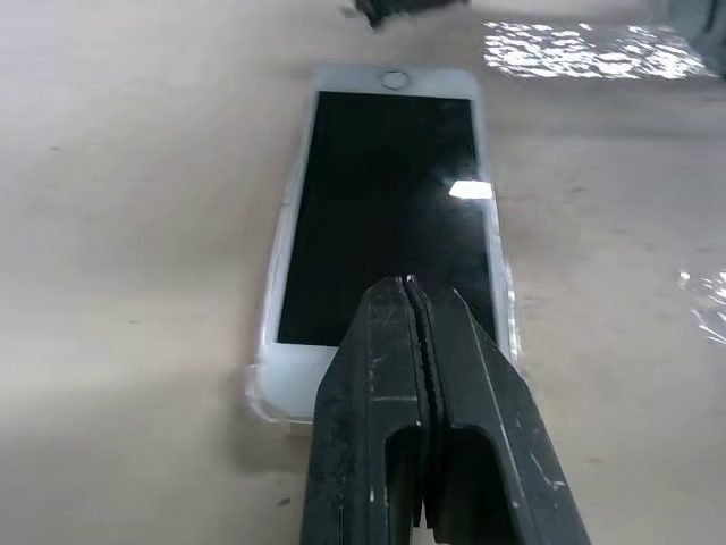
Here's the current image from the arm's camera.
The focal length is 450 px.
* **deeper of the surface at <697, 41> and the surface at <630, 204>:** the surface at <697, 41>
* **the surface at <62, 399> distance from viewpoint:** 10 cm
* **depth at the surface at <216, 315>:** 11 cm
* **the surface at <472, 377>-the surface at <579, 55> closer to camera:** the surface at <472, 377>
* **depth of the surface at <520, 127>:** 15 cm
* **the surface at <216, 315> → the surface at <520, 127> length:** 12 cm
